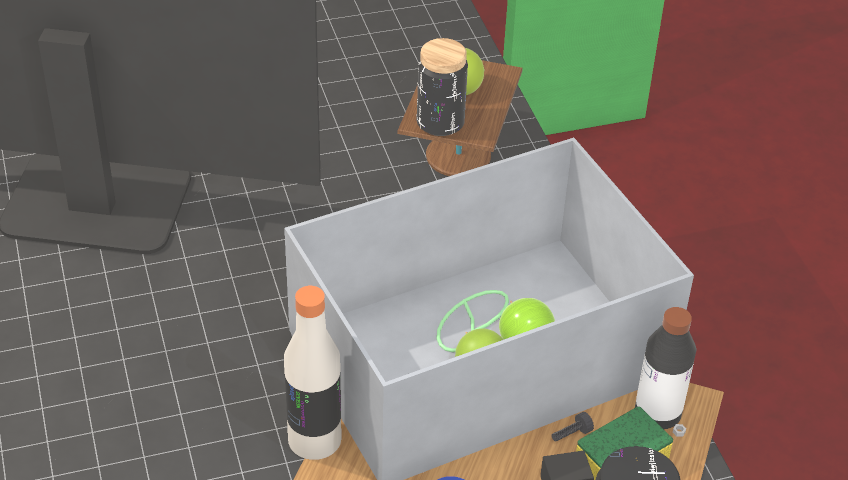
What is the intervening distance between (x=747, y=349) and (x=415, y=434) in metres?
1.59

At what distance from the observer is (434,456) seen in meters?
1.68

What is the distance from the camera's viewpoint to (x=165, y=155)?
6.284ft

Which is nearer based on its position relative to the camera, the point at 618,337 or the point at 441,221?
the point at 618,337

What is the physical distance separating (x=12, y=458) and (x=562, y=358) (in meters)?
0.62

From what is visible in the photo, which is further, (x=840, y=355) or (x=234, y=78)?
(x=840, y=355)

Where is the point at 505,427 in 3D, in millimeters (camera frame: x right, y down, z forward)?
(91, 210, 1708)

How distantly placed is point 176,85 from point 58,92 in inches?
5.59

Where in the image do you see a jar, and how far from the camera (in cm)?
(442, 87), 189.0 cm

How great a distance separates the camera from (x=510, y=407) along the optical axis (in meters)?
1.69

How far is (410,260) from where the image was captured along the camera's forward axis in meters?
1.85

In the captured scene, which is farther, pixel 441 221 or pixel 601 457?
pixel 441 221

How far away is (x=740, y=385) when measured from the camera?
9.890 ft

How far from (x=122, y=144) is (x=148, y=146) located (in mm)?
34

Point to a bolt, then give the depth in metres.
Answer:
(579, 424), 1.724 metres

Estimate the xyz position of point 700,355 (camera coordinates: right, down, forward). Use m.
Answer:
(0.557, 0.233, 3.069)

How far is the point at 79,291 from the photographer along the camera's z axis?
1879mm

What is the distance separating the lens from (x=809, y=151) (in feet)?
11.62

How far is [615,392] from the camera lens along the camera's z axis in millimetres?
1767
